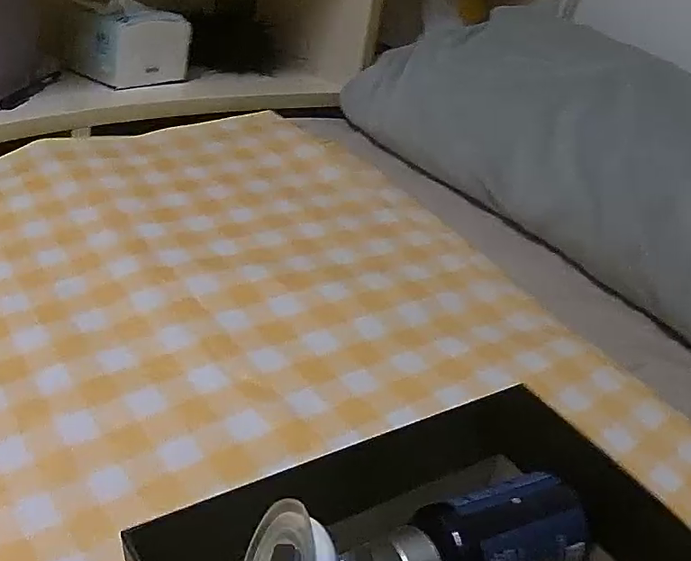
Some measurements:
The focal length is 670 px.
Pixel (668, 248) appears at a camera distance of 50.7 cm.
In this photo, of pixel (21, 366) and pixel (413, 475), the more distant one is pixel (21, 366).
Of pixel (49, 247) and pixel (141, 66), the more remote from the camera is pixel (141, 66).
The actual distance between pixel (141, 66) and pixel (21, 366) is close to 44.2 cm.
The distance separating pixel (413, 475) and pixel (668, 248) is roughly 34.1 cm.
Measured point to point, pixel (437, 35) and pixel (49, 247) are 50.0 cm apart.
